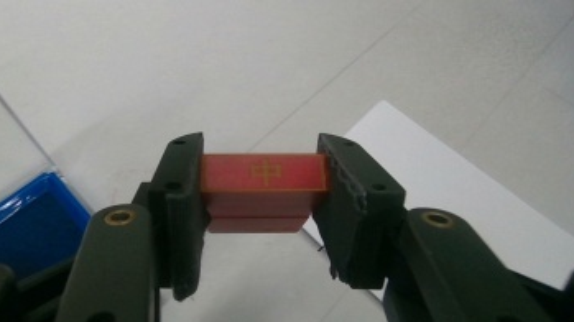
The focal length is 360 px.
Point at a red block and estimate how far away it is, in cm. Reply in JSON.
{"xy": [262, 189], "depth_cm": 8.2}
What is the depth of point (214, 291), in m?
0.178
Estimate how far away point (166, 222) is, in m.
0.074
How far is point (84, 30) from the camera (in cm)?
25.0
